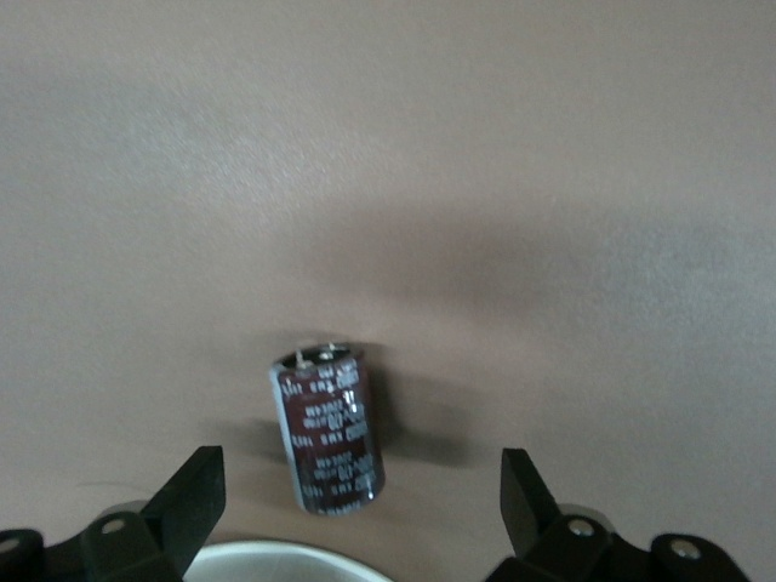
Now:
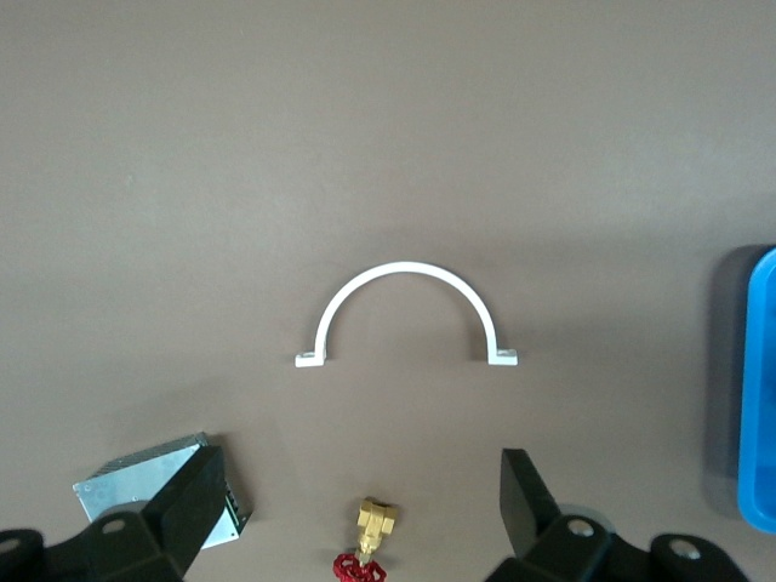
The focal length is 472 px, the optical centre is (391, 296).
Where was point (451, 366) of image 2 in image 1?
out of view
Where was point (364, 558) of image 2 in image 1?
out of view
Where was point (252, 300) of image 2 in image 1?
out of view
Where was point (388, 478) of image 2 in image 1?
out of view
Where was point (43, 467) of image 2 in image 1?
out of view
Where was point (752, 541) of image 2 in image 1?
out of view
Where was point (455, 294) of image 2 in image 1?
out of view
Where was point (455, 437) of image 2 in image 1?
out of view
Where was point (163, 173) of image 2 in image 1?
out of view
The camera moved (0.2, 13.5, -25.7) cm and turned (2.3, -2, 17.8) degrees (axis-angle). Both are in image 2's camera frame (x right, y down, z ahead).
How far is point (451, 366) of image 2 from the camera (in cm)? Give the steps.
Same point in image 1: out of view, so can't triangulate
Depth by eye ≈ 44.1 cm
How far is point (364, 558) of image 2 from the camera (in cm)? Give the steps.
Same point in image 1: out of view, so can't triangulate
Depth by eye ≈ 44.5 cm
